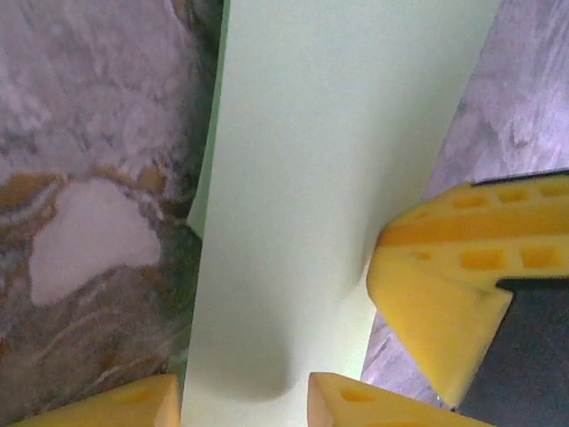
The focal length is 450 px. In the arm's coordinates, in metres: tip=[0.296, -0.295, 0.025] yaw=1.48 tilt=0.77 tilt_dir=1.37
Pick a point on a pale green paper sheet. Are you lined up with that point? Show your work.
Pale green paper sheet: at (353, 48)
Spot straight below the gripper: (214, 375)
Error right in the image ≈ 0.037 m
Error up in the image ≈ 0.064 m
Image right, in the arm's axes = (cos(yaw), sin(yaw)) = (cos(1.48), sin(1.48)) = (0.091, 0.996)
Image up, in the arm's axes = (-sin(yaw), cos(yaw)) = (-0.996, 0.091)
Move = error right * image right + error up * image up = 0.037 * (0.091, 0.996) + 0.064 * (-0.996, 0.091) = (-0.060, 0.043) m
Target = tip + move = (0.296, -0.295) + (-0.060, 0.043) = (0.236, -0.252) m
Length of the move = sqrt((-0.060)^2 + 0.043^2) = 0.074 m
Lined up (within 0.02 m)? 0.074 >= 0.02, so no
